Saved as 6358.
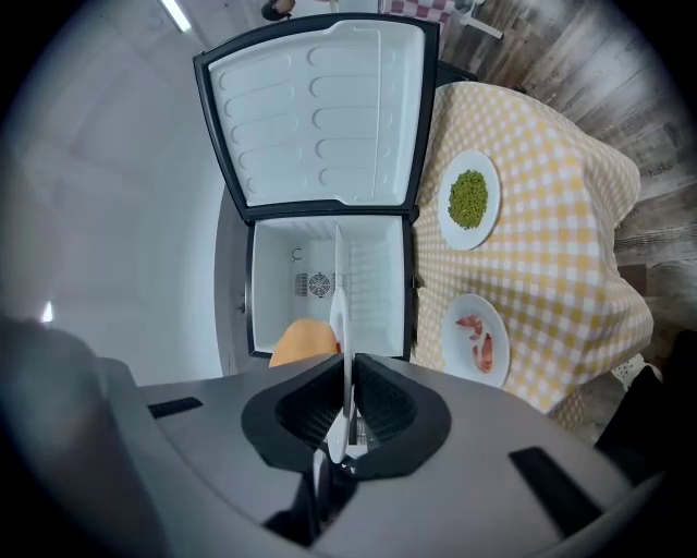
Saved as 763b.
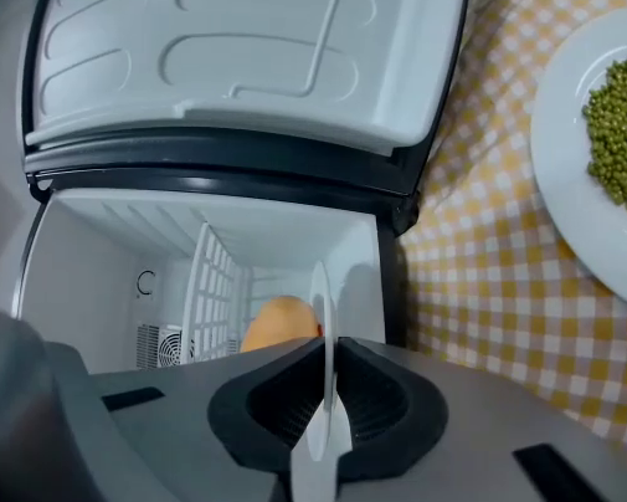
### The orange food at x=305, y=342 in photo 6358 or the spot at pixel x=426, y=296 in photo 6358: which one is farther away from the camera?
The spot at pixel x=426, y=296 in photo 6358

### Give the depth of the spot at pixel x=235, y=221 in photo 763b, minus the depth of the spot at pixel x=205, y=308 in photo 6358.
-103.1 cm

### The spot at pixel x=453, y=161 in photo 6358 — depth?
21.9 cm

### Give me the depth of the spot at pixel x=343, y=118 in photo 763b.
8.2 cm

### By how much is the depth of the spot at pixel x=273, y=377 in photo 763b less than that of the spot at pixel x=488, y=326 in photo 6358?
10.8 cm

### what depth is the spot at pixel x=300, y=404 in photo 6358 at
6.1 cm

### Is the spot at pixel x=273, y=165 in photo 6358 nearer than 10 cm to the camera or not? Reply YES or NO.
NO

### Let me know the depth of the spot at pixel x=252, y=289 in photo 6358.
43.3 cm

